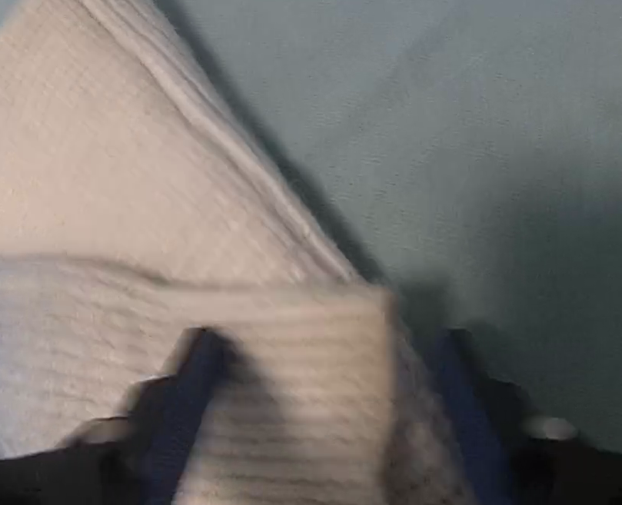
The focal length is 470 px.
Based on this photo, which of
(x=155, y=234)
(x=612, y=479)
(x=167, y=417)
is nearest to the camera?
(x=612, y=479)

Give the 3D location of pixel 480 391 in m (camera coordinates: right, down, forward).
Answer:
(0.032, 0.027, 0.084)

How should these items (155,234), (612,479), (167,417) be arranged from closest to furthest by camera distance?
1. (612,479)
2. (167,417)
3. (155,234)

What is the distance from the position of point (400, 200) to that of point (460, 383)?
0.045m

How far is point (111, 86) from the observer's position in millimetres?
125

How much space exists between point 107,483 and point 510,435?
6.6cm

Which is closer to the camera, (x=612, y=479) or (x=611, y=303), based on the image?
(x=612, y=479)

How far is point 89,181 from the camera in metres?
0.128

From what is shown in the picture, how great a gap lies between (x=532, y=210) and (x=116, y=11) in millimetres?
139

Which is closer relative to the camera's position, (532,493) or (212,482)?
(532,493)

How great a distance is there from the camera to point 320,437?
3.89 inches

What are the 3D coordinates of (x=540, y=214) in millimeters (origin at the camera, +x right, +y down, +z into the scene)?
(54, -8, 102)

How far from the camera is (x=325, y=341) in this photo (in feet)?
0.337

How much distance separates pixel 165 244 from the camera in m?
0.119

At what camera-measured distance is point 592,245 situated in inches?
3.87

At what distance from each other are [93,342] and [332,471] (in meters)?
0.075

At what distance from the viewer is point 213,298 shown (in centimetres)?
11.2

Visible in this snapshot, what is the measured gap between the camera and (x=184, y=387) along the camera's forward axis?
0.090 meters

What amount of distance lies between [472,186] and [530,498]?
0.071 metres

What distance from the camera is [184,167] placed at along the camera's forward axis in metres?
0.117

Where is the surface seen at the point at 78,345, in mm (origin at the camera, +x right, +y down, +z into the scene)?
(-68, 28, 126)

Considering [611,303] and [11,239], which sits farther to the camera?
[11,239]

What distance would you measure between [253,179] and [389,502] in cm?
8.4
